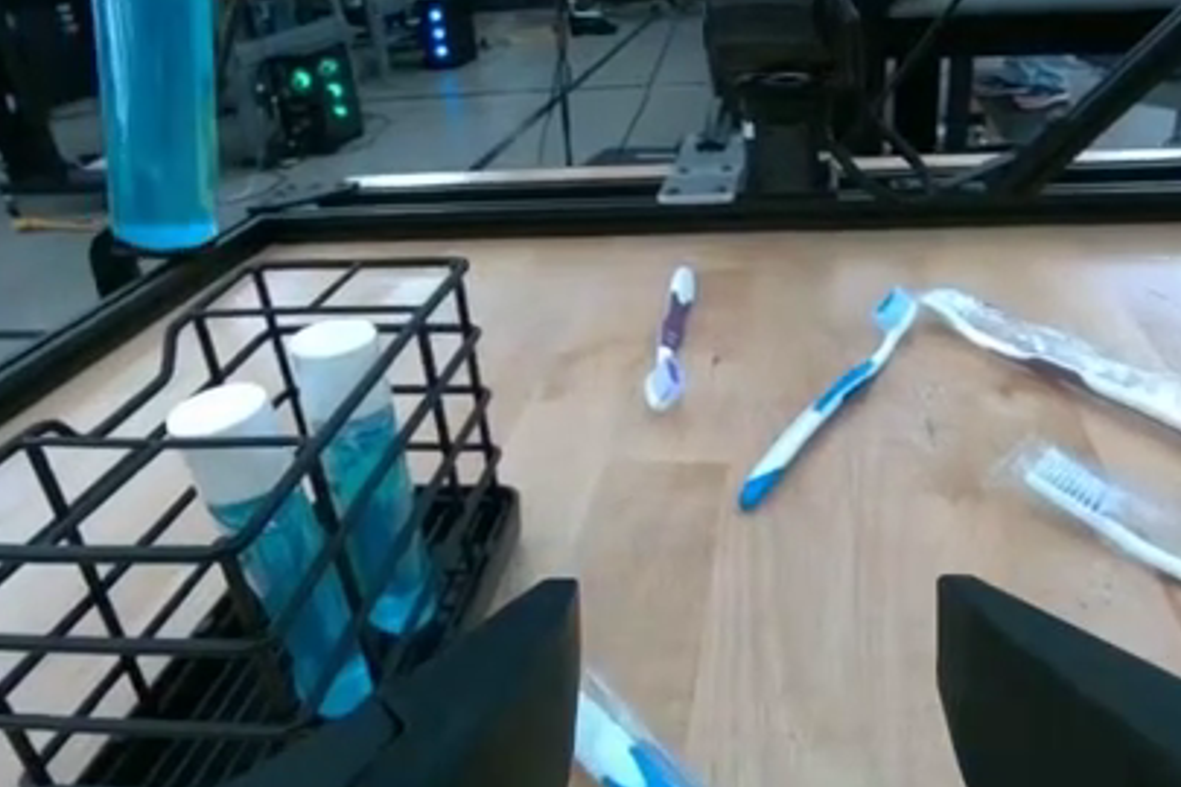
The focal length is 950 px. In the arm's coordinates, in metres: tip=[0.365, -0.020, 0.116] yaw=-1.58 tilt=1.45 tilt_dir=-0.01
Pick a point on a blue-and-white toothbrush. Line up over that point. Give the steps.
Blue-and-white toothbrush: pixel (817, 421)
Going straight down, the gripper lands: below the image
Gap right in the image ≈ 0.046 m
Gap up in the image ≈ 0.257 m
Image right, in the arm's axes = (cos(yaw), sin(yaw)) = (cos(-1.58), sin(-1.58)) = (-0.009, -1.000)
Image up, in the arm's axes = (-sin(yaw), cos(yaw)) = (1.000, -0.009)
Move = gap right × image right + gap up × image up = 0.046 × (-0.009, -1.000) + 0.257 × (1.000, -0.009) = (0.257, -0.048) m
Goal = tip + move = (0.365, -0.020) + (0.257, -0.048) = (0.622, -0.068) m
Length of the move = √(0.257² + (-0.048)²) = 0.261 m
Lined up already (within 0.02 m)? 0.261 ≥ 0.02, so no
